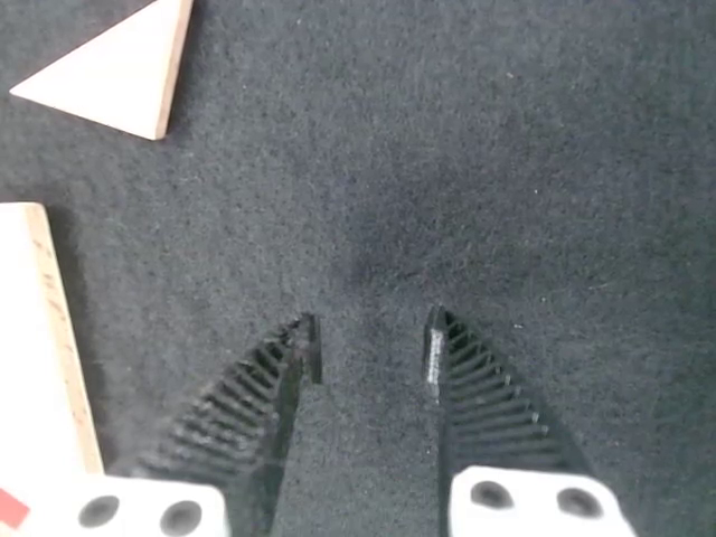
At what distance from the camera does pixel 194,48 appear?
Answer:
~119 mm
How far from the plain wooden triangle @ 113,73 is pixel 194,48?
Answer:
~19 mm
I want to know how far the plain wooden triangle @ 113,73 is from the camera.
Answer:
~114 mm
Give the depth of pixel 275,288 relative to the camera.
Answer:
~133 mm
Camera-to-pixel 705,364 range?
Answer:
~130 mm
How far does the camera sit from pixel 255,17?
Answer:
~116 mm
